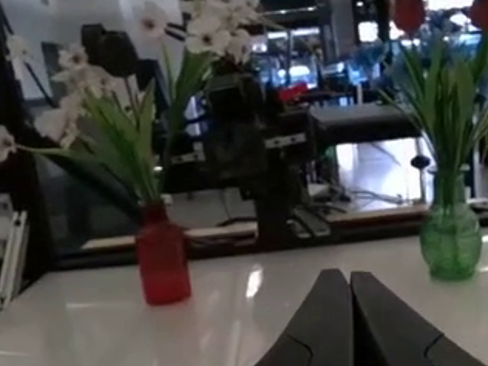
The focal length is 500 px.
If the aim is to nudge the green vase at pixel (453, 229) so it ends up nearer the red vase at pixel (161, 240), should the gripper contact the green vase at pixel (453, 229) on its right or left side from the camera's perspective?
Answer: Right
Does nudging the red vase at pixel (161, 240) toward the right edge of the picture mean closing in on the green vase at pixel (453, 229) sideways?
Answer: Yes
